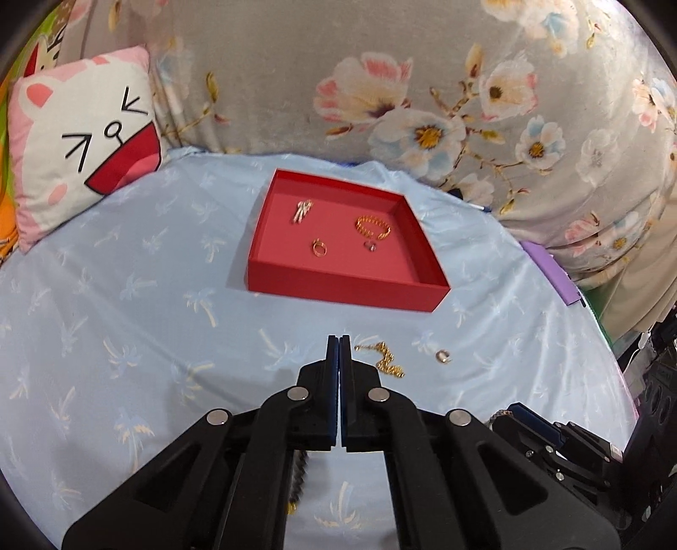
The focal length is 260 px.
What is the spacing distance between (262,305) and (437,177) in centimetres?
54.6

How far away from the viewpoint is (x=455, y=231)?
0.51m

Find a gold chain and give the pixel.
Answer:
(387, 360)

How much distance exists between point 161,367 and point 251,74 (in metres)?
0.51

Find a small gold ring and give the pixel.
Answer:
(442,356)

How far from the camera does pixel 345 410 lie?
73mm

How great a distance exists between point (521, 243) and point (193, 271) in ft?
2.68

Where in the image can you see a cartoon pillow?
(85, 143)

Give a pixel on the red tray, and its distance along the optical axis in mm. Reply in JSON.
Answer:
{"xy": [347, 291], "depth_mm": 291}

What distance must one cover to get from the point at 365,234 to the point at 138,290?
13.44 inches

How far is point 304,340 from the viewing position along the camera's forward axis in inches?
10.11

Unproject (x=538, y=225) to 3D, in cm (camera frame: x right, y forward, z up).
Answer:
(61.1, 61.5, 15.0)

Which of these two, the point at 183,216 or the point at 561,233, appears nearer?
the point at 183,216

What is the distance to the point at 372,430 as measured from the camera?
0.06 m

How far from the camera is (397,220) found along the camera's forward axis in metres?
0.47

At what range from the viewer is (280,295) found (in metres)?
0.29

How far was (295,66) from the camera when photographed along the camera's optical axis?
0.37 m

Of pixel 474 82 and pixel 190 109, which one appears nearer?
pixel 474 82

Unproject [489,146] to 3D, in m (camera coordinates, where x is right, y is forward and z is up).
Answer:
(0.365, 0.499, 0.311)

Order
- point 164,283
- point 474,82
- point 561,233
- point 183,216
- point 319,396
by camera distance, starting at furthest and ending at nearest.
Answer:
point 561,233 → point 474,82 → point 183,216 → point 164,283 → point 319,396

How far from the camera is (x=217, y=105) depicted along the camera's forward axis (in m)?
0.42
